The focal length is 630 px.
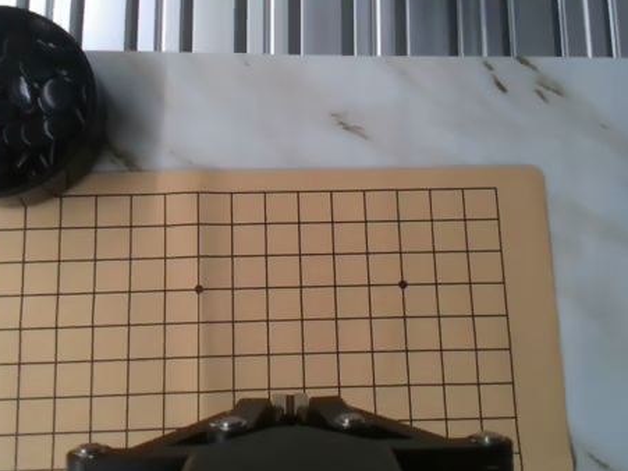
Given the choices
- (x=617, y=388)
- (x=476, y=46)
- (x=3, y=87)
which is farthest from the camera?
(x=476, y=46)

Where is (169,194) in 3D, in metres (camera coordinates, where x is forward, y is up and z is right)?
(0.441, 0.029, -0.102)

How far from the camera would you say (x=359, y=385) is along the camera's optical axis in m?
0.43

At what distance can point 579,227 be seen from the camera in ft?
1.49

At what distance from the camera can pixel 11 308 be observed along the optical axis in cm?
42.4

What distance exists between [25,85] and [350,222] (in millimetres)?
234

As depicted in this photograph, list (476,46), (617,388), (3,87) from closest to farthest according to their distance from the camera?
(3,87), (617,388), (476,46)

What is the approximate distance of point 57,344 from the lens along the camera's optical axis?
42.2 cm

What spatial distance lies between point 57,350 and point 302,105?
240 mm

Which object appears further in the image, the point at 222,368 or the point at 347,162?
the point at 347,162

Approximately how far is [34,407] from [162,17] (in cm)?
28.9

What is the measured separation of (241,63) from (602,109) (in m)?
0.27

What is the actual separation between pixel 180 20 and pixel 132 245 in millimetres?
172

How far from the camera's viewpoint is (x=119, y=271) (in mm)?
431

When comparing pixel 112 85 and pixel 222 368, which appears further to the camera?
pixel 112 85

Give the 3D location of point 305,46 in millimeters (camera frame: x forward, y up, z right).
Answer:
(468, 141, -6)

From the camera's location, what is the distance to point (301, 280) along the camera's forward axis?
437mm

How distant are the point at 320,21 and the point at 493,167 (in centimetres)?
16.8

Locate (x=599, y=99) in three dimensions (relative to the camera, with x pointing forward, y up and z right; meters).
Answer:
(0.471, 0.100, 0.211)

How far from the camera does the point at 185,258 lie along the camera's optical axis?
1.426ft

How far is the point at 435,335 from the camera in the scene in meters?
0.43

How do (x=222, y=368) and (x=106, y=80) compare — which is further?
(x=106, y=80)

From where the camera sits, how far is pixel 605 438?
431 millimetres
